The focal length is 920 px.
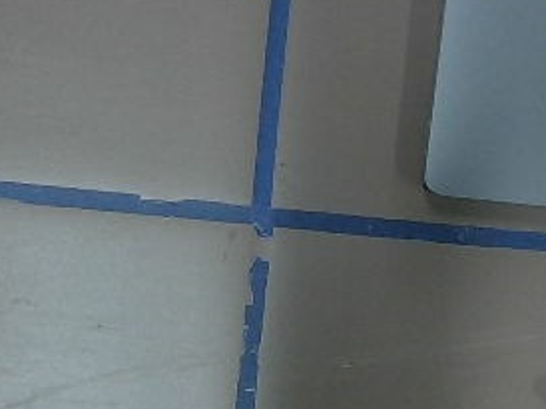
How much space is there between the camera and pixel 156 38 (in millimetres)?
475

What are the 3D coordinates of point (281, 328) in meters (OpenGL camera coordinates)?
(0.005, -0.065, -0.481)

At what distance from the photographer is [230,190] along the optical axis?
478 millimetres

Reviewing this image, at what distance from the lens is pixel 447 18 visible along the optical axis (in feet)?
1.539

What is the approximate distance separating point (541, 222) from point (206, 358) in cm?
18.9

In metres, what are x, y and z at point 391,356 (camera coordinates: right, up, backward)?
(0.063, -0.080, -0.482)

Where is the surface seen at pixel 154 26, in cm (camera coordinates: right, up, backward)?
(-5.9, 8.9, -47.5)

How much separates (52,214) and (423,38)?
20.9 centimetres

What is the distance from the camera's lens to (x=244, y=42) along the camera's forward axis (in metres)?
0.476

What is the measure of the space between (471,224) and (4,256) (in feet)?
0.791

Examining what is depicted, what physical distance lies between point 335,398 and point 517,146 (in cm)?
16.1

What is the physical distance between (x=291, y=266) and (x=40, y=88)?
0.510 ft

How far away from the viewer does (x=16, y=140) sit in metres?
0.476

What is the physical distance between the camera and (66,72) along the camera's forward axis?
47.5cm

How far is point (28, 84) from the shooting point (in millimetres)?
475

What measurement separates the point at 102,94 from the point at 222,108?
61 mm

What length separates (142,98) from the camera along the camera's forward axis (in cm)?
47.6

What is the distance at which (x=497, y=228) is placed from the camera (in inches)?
18.90
